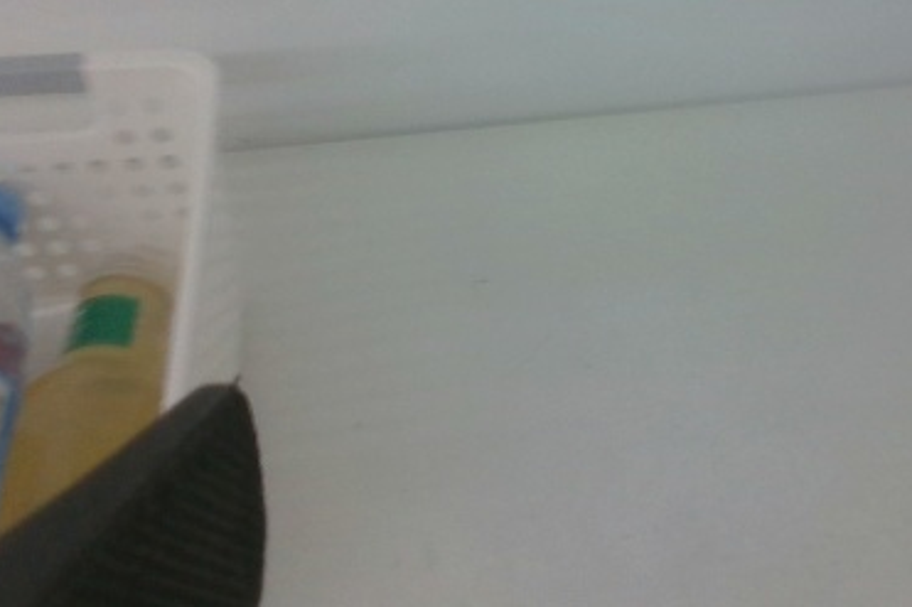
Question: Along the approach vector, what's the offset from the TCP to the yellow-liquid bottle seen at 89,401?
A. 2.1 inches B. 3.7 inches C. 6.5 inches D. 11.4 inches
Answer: D

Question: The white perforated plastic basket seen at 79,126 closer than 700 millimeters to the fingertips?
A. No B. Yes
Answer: B

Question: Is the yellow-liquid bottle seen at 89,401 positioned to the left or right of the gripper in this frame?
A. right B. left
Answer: B

